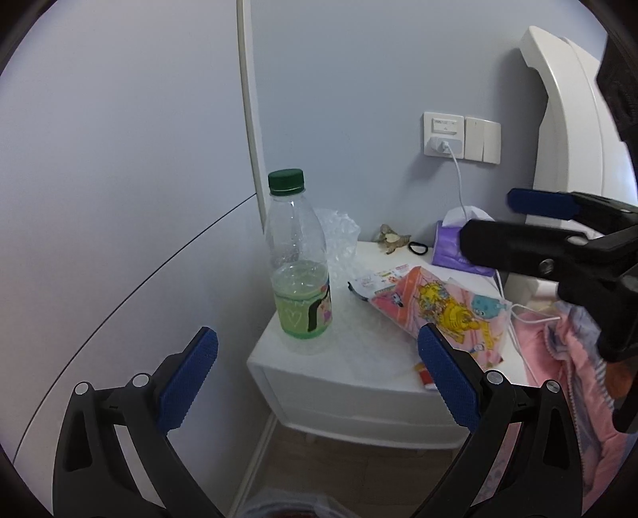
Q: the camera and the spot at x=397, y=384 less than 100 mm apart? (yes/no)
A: No.
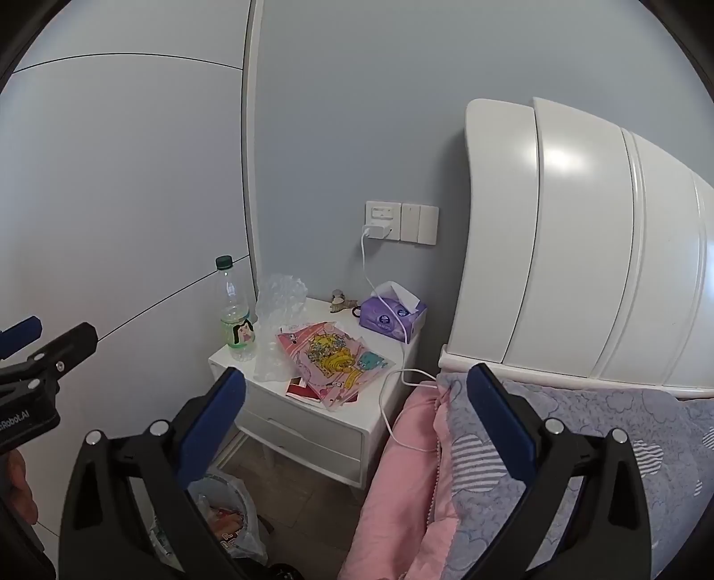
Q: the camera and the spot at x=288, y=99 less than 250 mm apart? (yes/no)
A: No.
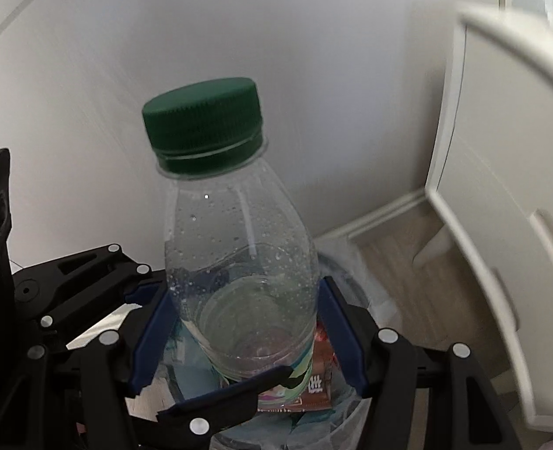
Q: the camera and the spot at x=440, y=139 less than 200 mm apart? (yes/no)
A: No.
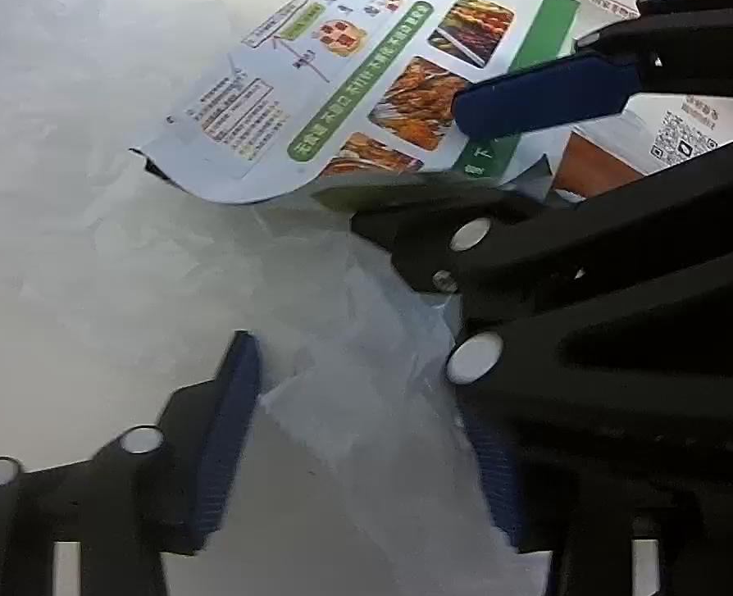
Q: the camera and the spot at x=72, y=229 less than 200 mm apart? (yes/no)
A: Yes.
